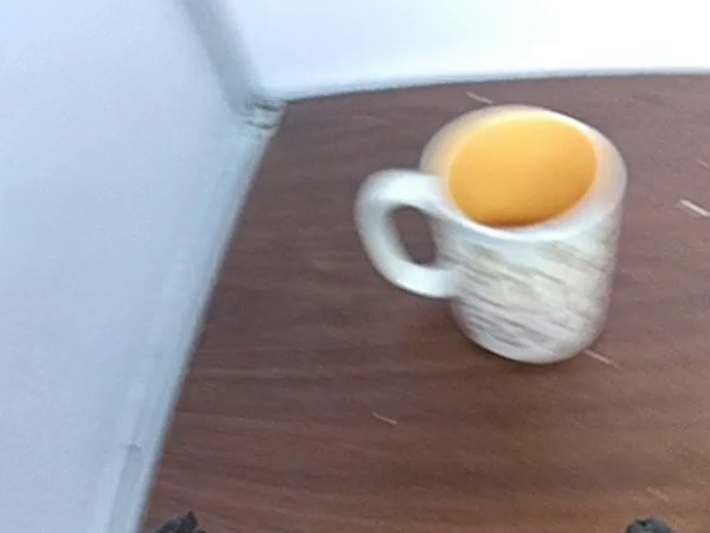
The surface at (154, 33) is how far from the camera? About 47.4 centimetres
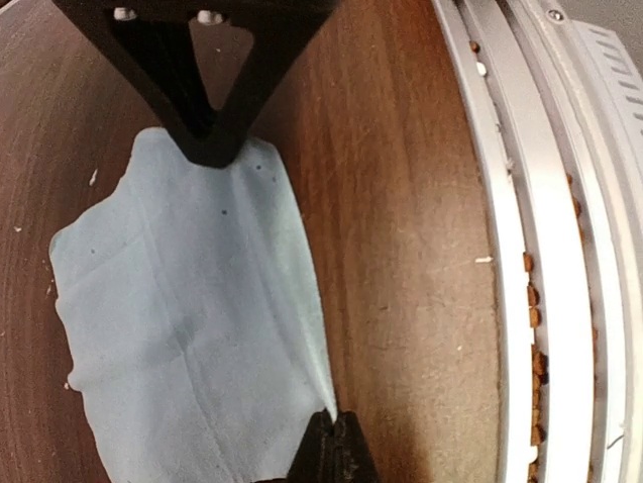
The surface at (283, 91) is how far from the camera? About 14.5 centimetres
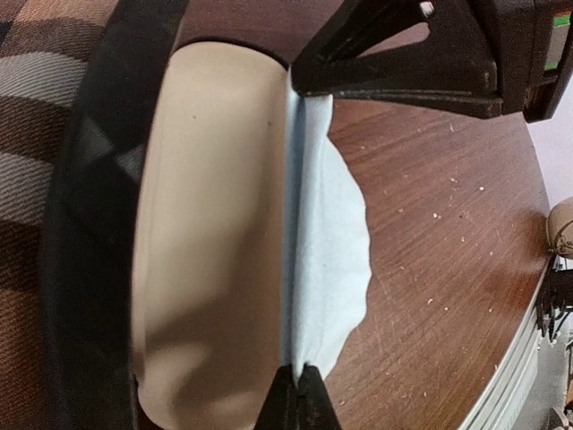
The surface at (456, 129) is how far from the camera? About 24.8 centimetres
